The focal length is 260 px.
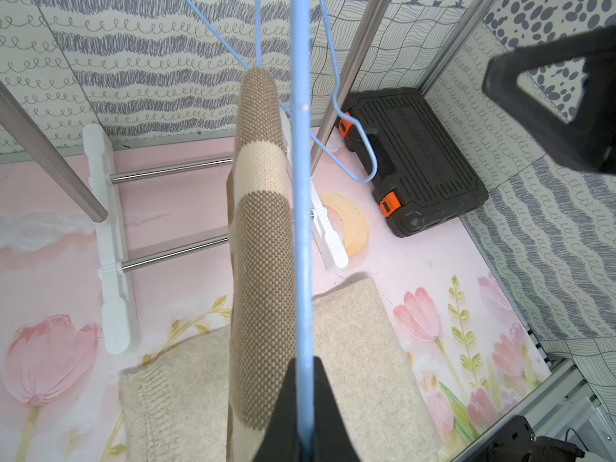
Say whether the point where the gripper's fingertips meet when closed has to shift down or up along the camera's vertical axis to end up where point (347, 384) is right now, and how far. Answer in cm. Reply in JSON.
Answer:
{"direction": "down", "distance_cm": 20.3}

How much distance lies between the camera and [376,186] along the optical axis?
2.008 feet

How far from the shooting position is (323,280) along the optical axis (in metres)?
0.525

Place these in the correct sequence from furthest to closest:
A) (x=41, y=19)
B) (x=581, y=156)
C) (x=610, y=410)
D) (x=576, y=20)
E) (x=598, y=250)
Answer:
(x=610, y=410) > (x=598, y=250) > (x=576, y=20) > (x=41, y=19) > (x=581, y=156)

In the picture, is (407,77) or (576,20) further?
(407,77)

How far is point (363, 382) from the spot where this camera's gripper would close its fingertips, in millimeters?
432

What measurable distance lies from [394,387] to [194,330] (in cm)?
36.4

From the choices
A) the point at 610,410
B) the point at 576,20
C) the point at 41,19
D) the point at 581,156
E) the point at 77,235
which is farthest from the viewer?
the point at 610,410

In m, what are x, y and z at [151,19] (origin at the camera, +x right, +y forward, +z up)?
(-0.236, 0.380, 0.298)

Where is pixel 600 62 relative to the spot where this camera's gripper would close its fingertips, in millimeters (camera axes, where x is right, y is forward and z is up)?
(147, 33, 127)

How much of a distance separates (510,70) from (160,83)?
1.757ft

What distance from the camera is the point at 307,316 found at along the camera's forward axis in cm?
6.2

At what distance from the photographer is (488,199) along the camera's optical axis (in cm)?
68.9

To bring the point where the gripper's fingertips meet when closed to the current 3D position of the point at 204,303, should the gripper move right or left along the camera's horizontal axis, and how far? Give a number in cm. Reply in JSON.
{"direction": "left", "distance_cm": 17.9}

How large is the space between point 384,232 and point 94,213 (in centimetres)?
54.8

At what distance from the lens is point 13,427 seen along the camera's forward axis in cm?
33.1

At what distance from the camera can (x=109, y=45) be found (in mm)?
387

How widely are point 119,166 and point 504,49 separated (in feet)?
2.814

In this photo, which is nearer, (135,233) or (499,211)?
(135,233)

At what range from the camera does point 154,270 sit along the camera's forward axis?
446 millimetres

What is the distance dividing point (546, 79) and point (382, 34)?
0.346 metres

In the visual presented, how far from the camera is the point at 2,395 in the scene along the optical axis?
0.339 meters

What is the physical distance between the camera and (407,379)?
48.0 cm

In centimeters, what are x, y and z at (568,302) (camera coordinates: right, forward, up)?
(58.0, 58.6, -15.0)

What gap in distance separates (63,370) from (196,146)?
426 millimetres

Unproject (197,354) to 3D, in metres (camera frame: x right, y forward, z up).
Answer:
(-0.170, 0.399, -0.177)

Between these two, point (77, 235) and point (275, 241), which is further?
point (77, 235)
